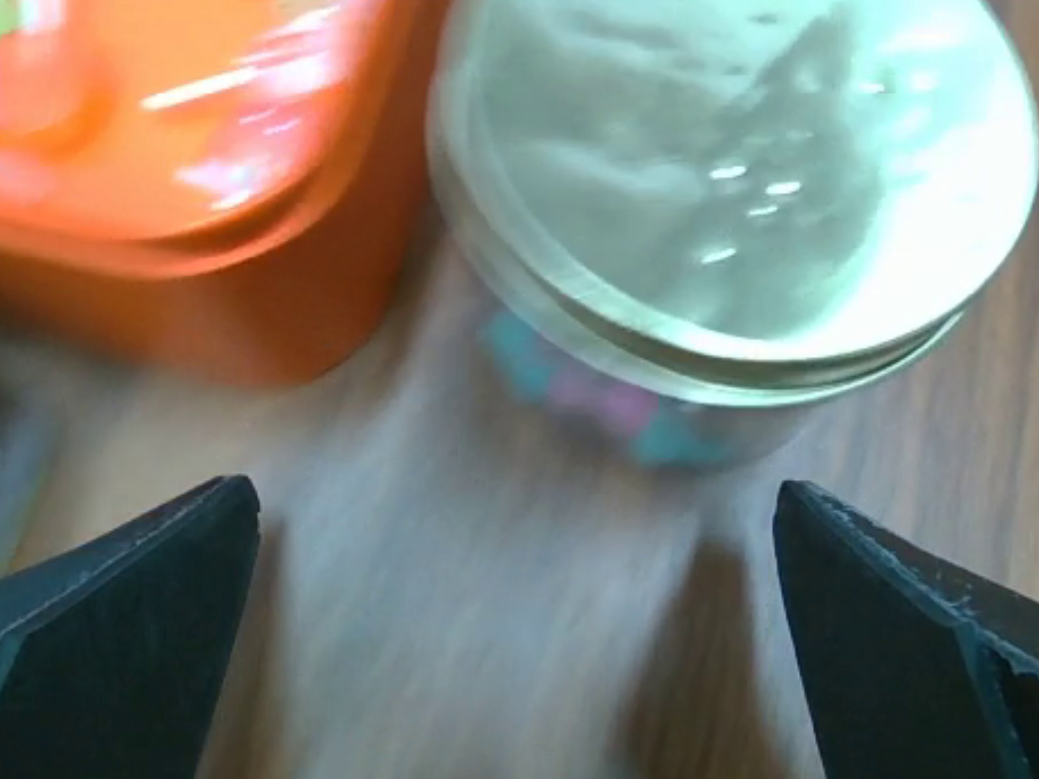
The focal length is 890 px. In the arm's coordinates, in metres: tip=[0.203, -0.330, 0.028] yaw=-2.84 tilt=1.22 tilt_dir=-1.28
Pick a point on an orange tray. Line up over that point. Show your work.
Orange tray: at (110, 244)
Spot straight below the gripper: (514, 522)
Offset right in the picture ≈ -0.056 m
Offset up in the picture ≈ 0.026 m
Picture right, in the arm's axes = (cos(yaw), sin(yaw)) = (cos(-2.84), sin(-2.84)) = (-0.955, -0.297)
Picture up, in the arm's axes = (-sin(yaw), cos(yaw)) = (0.297, -0.955)
Move = offset right * picture right + offset up * picture up = -0.056 * (-0.955, -0.297) + 0.026 * (0.297, -0.955) = (0.061, -0.008) m
Goal = tip + move = (0.203, -0.330) + (0.061, -0.008) = (0.264, -0.338) m
Distance to move = sqrt(0.061^2 + (-0.008)^2) = 0.062 m
Lined up before moving (within 0.02 m)? 0.062 >= 0.02, so no
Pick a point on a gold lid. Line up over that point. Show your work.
Gold lid: at (734, 115)
Spot straight below the gripper: (514, 522)
Offset right in the picture ≈ 0.028 m
Offset up in the picture ≈ 0.043 m
Picture right, in the arm's axes = (cos(yaw), sin(yaw)) = (cos(-2.84), sin(-2.84)) = (-0.955, -0.297)
Picture up, in the arm's axes = (-sin(yaw), cos(yaw)) = (0.297, -0.955)
Move = offset right * picture right + offset up * picture up = 0.028 * (-0.955, -0.297) + 0.043 * (0.297, -0.955) = (-0.014, -0.049) m
Goal = tip + move = (0.203, -0.330) + (-0.014, -0.049) = (0.189, -0.379) m
Distance to move = sqrt((-0.014)^2 + (-0.049)^2) = 0.051 m
Lined up before moving (within 0.02 m)? 0.051 >= 0.02, so no
